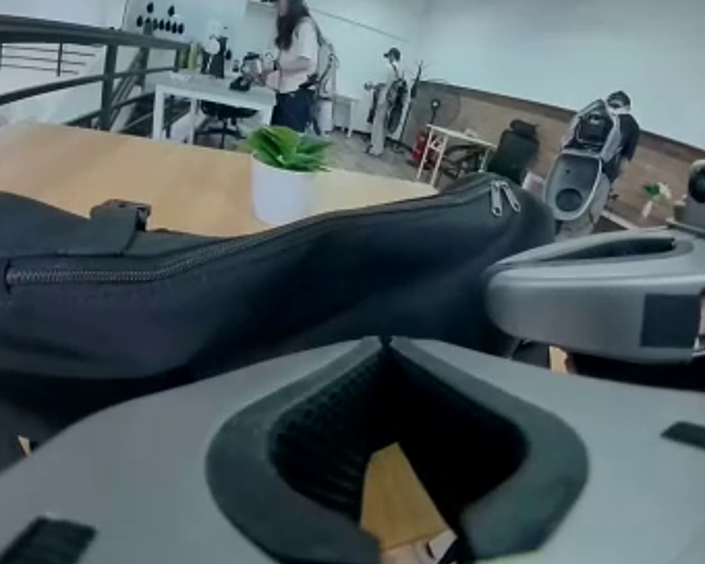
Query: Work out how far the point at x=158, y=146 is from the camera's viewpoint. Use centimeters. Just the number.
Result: 63.1
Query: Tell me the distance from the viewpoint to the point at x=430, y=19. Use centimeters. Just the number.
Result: 407.4
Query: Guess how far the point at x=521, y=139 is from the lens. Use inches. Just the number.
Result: 113.9
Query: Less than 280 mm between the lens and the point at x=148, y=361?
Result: Yes.
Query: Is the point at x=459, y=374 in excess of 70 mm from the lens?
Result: Yes.
